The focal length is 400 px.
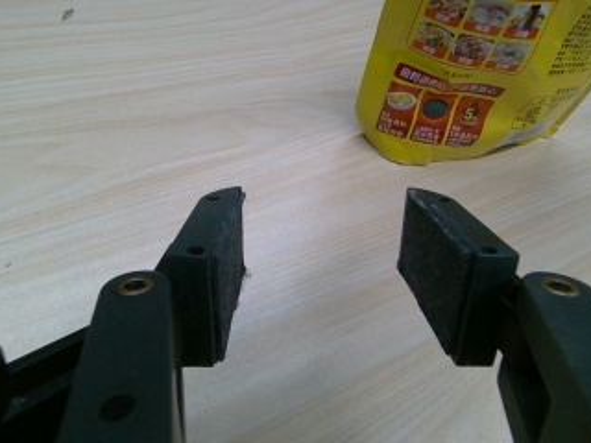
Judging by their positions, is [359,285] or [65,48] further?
[65,48]

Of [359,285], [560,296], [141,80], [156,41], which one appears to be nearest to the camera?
[560,296]

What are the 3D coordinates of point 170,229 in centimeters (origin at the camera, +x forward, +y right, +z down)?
(16.7, -5.2, 0.4)

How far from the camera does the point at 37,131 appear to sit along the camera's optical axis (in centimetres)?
19.0

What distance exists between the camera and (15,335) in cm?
13.4

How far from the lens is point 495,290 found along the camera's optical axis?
79 millimetres

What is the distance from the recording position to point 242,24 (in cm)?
27.6

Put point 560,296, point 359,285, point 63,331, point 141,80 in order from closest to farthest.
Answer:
point 560,296
point 63,331
point 359,285
point 141,80

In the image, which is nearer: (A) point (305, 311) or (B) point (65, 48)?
(A) point (305, 311)

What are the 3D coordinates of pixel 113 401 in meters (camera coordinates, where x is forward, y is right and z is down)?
(0.050, -0.023, 0.022)

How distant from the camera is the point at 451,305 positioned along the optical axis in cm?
8.5

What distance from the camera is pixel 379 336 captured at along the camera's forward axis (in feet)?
0.50

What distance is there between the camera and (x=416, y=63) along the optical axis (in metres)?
0.18

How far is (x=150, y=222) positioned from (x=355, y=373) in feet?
0.33

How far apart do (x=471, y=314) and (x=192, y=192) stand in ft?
0.44

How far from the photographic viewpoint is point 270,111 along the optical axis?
0.22 meters

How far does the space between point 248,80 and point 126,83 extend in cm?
6.8

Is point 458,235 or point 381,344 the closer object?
point 458,235

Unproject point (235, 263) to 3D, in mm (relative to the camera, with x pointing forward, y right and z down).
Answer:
(98, -15, 10)

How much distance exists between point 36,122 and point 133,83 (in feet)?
0.18

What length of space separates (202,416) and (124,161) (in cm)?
11.9

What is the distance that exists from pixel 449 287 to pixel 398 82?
5.08 inches

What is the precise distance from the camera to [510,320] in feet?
0.25
